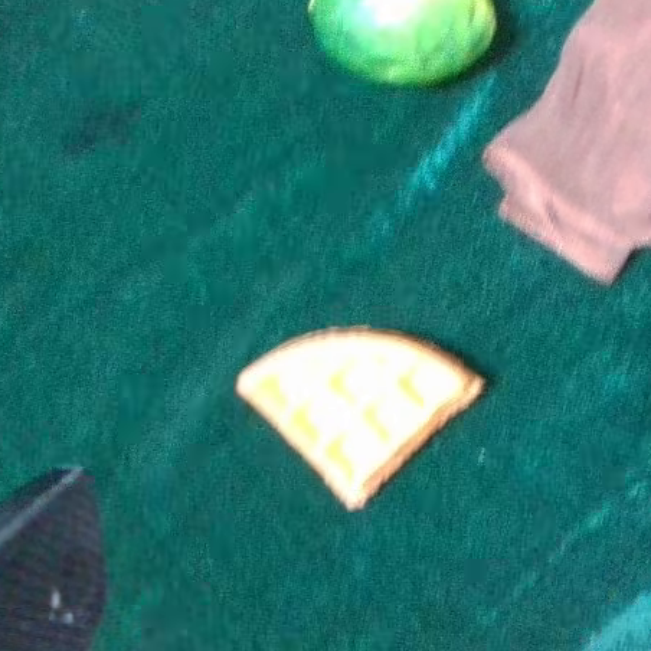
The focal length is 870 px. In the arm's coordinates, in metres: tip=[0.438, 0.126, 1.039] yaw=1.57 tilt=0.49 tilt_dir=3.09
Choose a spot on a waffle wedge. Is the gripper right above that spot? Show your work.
Waffle wedge: pixel (360, 406)
Going straight down, the gripper lands at: (413, 426)
Gap right in the picture ≈ -0.025 m
Gap up in the picture ≈ 0.010 m
Picture right, in the arm's axes = (cos(yaw), sin(yaw)) = (cos(1.57), sin(1.57)) = (0.001, 1.000)
Picture up, in the arm's axes = (-sin(yaw), cos(yaw)) = (-1.000, 0.001)
Move = gap right × picture right + gap up × picture up = -0.025 × (0.001, 1.000) + 0.010 × (-1.000, 0.001) = (-0.010, -0.025) m
Goal = tip + move = (0.438, 0.126) + (-0.010, -0.025) = (0.428, 0.101) m
Length of the move = √((-0.010)² + (-0.025)²) = 0.027 m
Lined up (within 0.02 m)? 0.027 ≥ 0.02, so no
